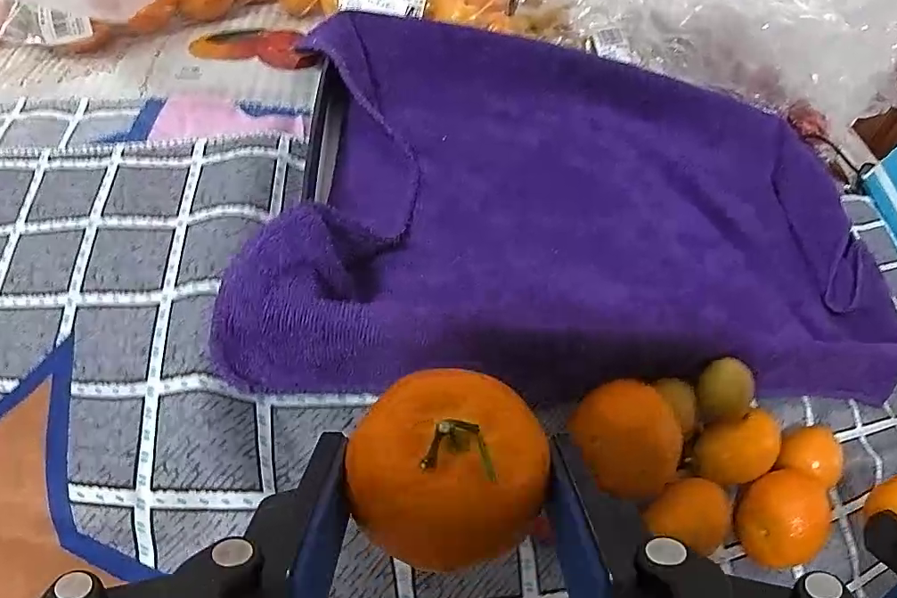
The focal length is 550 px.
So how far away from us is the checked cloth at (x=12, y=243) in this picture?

around 0.18 m

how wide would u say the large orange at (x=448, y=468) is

around 0.04 m

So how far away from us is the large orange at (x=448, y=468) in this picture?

around 0.09 m

